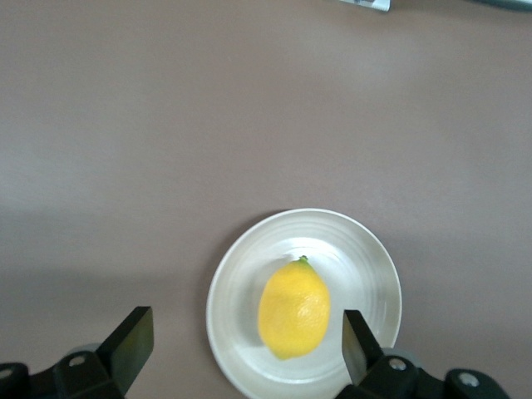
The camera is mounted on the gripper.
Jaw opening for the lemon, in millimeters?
70

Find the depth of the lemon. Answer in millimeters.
266

